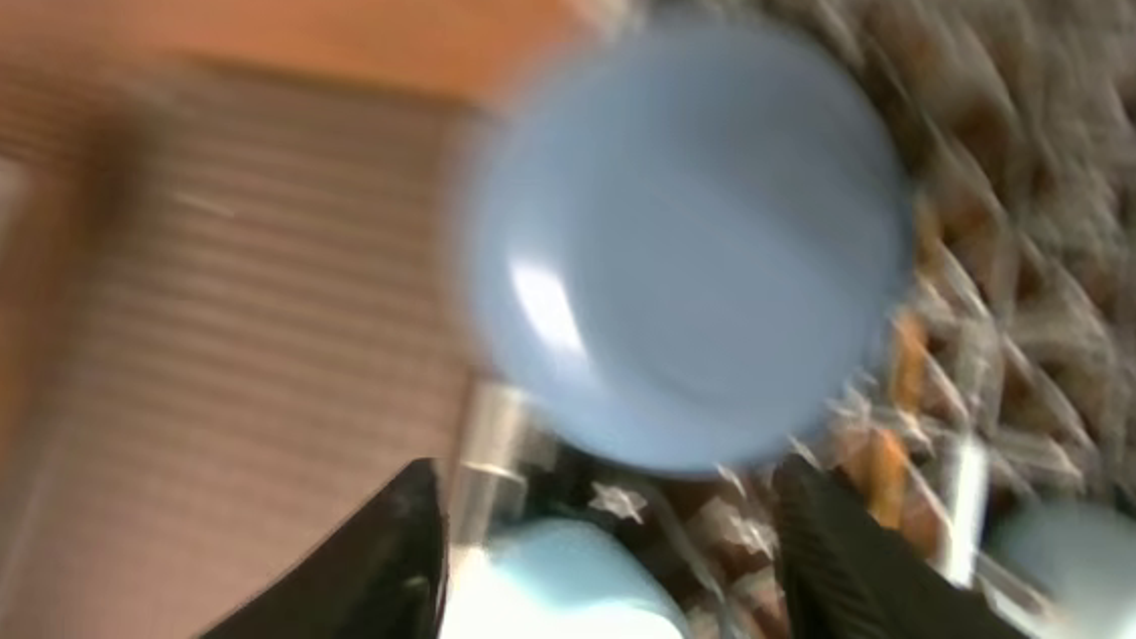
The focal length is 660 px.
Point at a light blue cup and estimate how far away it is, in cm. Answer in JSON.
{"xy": [687, 248], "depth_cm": 23.6}
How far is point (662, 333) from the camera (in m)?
0.24
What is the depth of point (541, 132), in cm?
23.9
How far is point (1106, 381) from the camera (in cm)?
31.3
